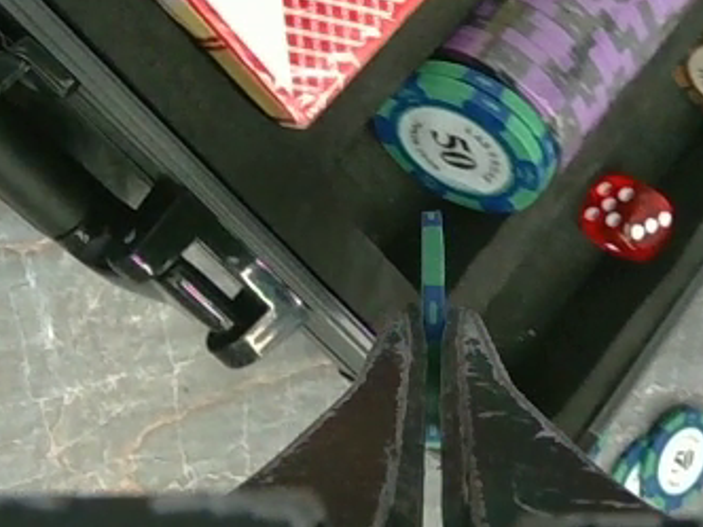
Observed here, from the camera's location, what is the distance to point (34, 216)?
0.20 meters

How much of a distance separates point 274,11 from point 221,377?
0.397 feet

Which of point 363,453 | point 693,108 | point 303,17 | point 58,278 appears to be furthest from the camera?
point 693,108

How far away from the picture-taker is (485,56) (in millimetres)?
178

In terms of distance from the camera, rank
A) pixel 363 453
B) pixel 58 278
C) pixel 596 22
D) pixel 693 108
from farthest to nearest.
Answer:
pixel 693 108 > pixel 58 278 > pixel 596 22 > pixel 363 453

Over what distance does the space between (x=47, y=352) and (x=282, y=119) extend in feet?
0.32

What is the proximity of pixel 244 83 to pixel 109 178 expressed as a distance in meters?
0.05

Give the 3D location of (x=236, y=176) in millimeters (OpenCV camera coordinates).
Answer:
(-20, -16, 168)

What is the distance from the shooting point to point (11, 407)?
228 millimetres

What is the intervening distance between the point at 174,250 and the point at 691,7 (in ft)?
0.41

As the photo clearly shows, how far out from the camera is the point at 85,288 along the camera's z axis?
0.23 m

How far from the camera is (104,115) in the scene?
0.16 meters

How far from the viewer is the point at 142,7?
154 mm

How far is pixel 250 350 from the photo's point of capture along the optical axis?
18.2 cm

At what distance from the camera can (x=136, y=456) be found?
0.805ft

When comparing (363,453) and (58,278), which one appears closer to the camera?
(363,453)

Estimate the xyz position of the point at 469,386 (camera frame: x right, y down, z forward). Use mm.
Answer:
(14, 14, 107)

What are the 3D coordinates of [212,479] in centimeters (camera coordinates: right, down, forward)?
(-3.7, 5.8, 25.7)

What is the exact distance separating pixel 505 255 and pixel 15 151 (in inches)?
4.08

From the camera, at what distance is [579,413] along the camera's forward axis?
0.23m

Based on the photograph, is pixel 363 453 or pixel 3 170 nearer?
pixel 363 453

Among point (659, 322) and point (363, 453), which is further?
point (659, 322)

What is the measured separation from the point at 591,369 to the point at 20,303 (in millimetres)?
139
